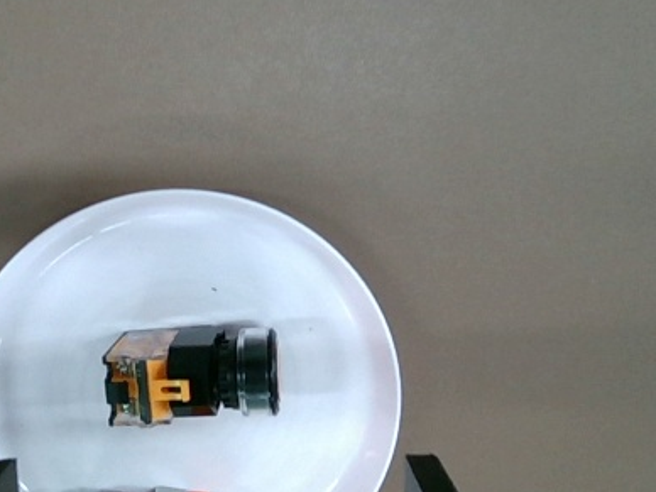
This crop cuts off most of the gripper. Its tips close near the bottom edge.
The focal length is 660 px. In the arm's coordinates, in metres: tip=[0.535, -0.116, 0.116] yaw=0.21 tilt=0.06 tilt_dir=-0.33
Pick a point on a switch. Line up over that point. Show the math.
Switch: pixel (191, 377)
Spot straight below the gripper: (211, 351)
Gap right in the picture ≈ -0.008 m
Gap up in the picture ≈ -0.009 m
Picture right, in the arm's axes = (cos(yaw), sin(yaw)) = (cos(0.21), sin(0.21)) = (0.978, 0.208)
Picture up, in the arm's axes = (-sin(yaw), cos(yaw)) = (-0.208, 0.978)
Move = gap right * picture right + gap up * picture up = -0.008 * (0.978, 0.208) + (-0.009) * (-0.208, 0.978) = (-0.006, -0.010) m
Target = tip + move = (0.535, -0.116) + (-0.006, -0.010) = (0.529, -0.126) m
Length of the move = sqrt((-0.006)^2 + (-0.010)^2) = 0.012 m
Already lined up (within 0.02 m)? 0.012 < 0.02, so yes
